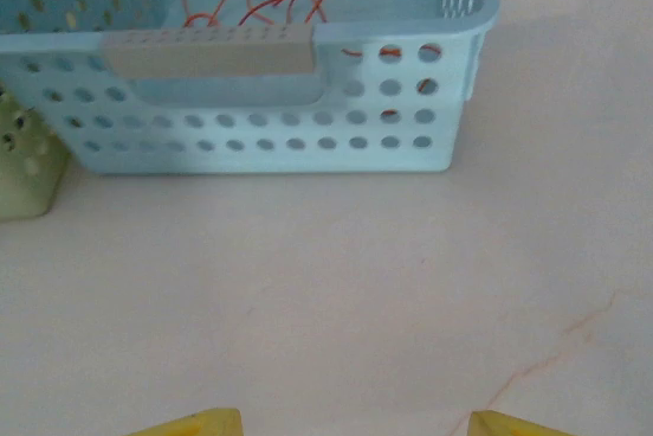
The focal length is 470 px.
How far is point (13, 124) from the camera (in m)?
0.210
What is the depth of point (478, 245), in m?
0.205
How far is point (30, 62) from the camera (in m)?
0.183
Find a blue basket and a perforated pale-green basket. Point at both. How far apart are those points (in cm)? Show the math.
Blue basket: at (362, 91), depth ≈ 18.3 cm
Perforated pale-green basket: at (20, 160), depth ≈ 21.7 cm
Offset across the image ≈ 16.1 cm
Depth offset = 21.7 - 18.3 = 3.4 cm
Distance = √(offset across the image² + depth offset²) = √(16.1² + 3.4²) = 16.5 cm
